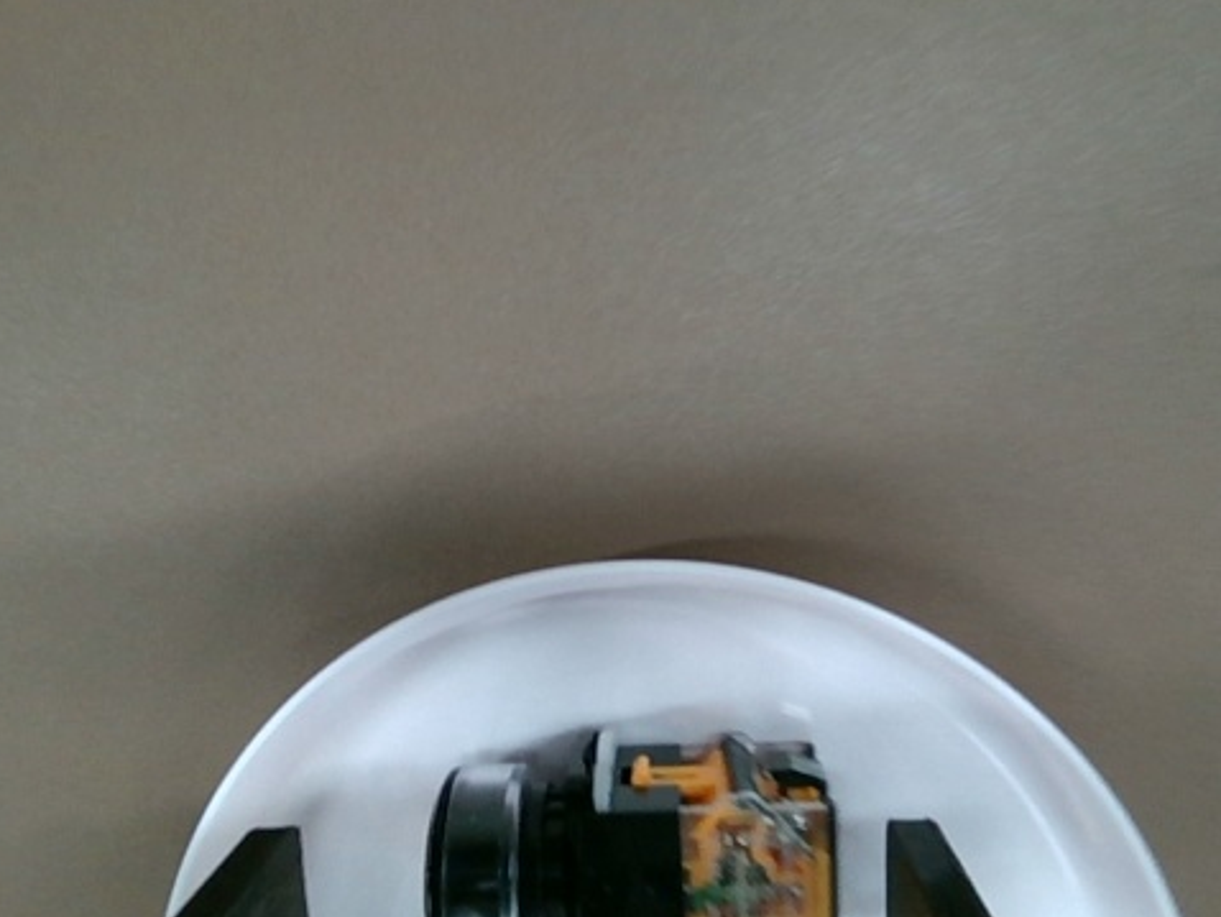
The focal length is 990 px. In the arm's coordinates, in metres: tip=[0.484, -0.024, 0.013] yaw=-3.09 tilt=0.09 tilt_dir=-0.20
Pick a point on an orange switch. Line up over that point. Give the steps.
Orange switch: pixel (634, 864)
Going straight down, the gripper lands at: (594, 841)
Gap right in the picture ~ 0.008 m
Gap up in the picture ~ -0.001 m
Picture right, in the arm's axes = (cos(yaw), sin(yaw)) = (cos(-3.09), sin(-3.09)) = (-0.999, -0.052)
Picture up, in the arm's axes = (-sin(yaw), cos(yaw)) = (0.052, -0.999)
Move = gap right * picture right + gap up * picture up = 0.008 * (-0.999, -0.052) + (-0.001) * (0.052, -0.999) = (-0.008, 0.001) m
New position = tip + move = (0.484, -0.024) + (-0.008, 0.001) = (0.476, -0.023) m
Length of the move = sqrt((-0.008)**2 + 0.001**2) = 0.008 m
Lined up to begin with (within 0.02 m)? 0.008 < 0.02, so yes
